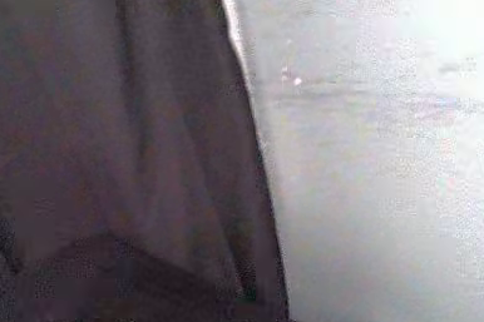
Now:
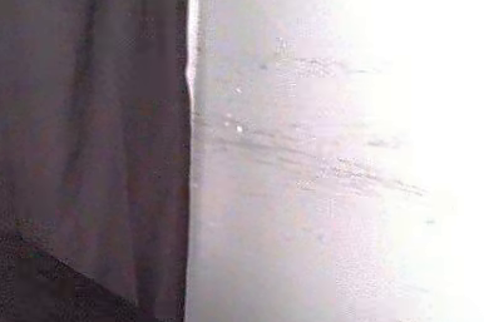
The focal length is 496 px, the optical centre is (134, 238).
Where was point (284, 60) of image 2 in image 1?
[327, 1]
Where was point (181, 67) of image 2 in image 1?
[223, 31]
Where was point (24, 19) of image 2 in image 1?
[61, 38]
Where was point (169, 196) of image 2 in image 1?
[242, 162]
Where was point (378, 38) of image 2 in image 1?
out of view
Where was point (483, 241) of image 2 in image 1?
out of view
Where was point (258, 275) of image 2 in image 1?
[350, 221]
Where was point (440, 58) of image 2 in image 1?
out of view
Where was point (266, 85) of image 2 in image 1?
[315, 31]
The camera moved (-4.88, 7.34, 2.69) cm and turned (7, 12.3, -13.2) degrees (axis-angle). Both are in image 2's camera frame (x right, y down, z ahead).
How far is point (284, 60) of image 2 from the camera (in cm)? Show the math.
In image 1: (327, 1)
Lens distortion: small
Without the rotation = (327, 1) rotated by (-7, -12.3, 13.2) degrees = (244, 116)
Shift in y = 116 - 60 = 56 px
Pixels from centre = 116 - 238 = -122 px
Depth = (focal length * move down - pixels from centre * move ahead) / shift = (496 * 7.34 - (-122) * 2.69) / 56 = (3640.64 - (-328.18)) / 56 = 3968.82 / 56 = 70.9 cm
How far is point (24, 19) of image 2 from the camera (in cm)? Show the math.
In image 1: (61, 38)
Lens distortion: small
Without the rotation = (61, 38) rotated by (-7, -12.3, 13.2) degrees = (-4, 74)
Shift in y = 74 - 19 = 55 px
Pixels from centre = 74 - 238 = -164 px
Depth = (focal length * move down - pixels from centre * move ahead) / shift = (496 * 7.34 - (-164) * 2.69) / 55 = (3640.64 - (-441.16)) / 55 = 4081.8 / 55 = 74.2 cm
